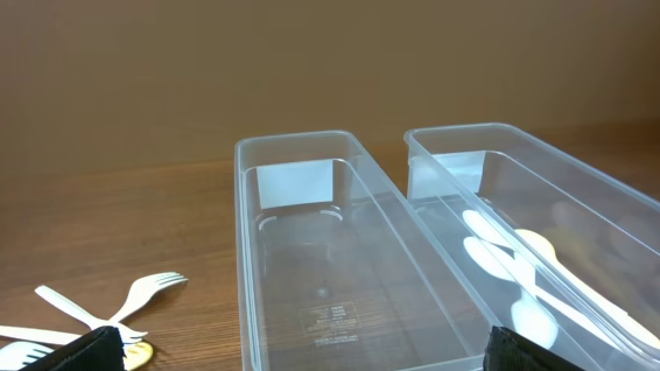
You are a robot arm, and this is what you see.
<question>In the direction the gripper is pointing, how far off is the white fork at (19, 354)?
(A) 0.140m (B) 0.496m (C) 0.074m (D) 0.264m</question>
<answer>A</answer>
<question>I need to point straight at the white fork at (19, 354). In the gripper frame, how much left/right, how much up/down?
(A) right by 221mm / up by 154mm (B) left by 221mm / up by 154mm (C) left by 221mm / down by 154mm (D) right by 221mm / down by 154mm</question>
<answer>C</answer>
